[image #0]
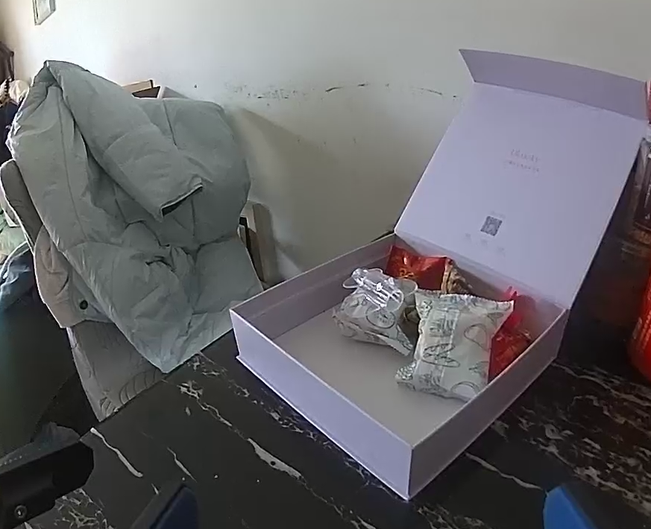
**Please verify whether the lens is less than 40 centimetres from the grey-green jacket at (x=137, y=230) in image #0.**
no

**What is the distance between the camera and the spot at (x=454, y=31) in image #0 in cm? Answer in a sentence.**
From the lens, the spot at (x=454, y=31) in image #0 is about 59.9 centimetres away.

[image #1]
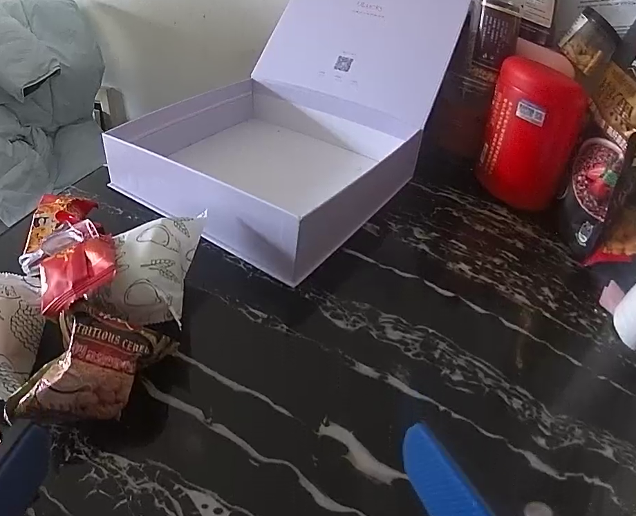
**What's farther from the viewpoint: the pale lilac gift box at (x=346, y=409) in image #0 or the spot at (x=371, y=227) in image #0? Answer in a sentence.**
Between the pale lilac gift box at (x=346, y=409) in image #0 and the spot at (x=371, y=227) in image #0, the one lying at greater depth is the spot at (x=371, y=227) in image #0.

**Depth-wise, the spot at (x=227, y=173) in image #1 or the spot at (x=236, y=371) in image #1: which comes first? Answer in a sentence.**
The nearer to the camera, of the spot at (x=227, y=173) in image #1 and the spot at (x=236, y=371) in image #1, is the spot at (x=236, y=371) in image #1.

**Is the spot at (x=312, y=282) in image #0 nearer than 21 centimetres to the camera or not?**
no

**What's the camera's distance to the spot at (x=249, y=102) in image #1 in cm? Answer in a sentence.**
The spot at (x=249, y=102) in image #1 is at a depth of 50.8 centimetres.

